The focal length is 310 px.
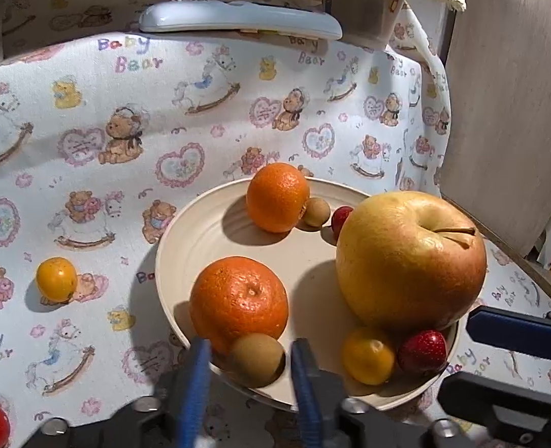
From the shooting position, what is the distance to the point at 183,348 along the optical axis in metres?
0.153

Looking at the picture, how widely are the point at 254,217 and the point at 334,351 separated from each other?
0.349 ft

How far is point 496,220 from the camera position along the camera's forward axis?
323 mm

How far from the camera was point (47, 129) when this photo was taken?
0.131 meters

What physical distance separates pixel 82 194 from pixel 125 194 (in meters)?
0.030

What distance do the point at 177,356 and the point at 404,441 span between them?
4.87 inches

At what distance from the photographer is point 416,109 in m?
0.340

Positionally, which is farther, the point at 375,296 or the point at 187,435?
the point at 375,296

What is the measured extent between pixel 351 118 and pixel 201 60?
16.3 centimetres

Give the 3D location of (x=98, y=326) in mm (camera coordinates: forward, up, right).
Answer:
(153, -57, -103)

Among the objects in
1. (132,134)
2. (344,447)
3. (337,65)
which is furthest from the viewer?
(337,65)

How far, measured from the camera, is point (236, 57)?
182 mm

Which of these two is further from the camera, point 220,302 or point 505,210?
point 505,210

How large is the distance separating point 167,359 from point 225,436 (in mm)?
52

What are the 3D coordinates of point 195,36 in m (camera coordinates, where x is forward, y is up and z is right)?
(0.160, 0.115, -0.045)

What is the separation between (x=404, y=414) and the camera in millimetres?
136

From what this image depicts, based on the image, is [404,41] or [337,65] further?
[404,41]

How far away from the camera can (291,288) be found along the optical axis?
0.193 metres

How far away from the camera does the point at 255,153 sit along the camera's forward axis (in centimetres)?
24.2

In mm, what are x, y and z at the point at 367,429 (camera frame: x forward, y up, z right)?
(62, -49, 24)

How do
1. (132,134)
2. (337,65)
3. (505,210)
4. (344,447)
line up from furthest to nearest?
(505,210)
(337,65)
(132,134)
(344,447)

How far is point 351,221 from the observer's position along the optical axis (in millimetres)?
164

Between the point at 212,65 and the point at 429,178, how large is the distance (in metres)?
0.312
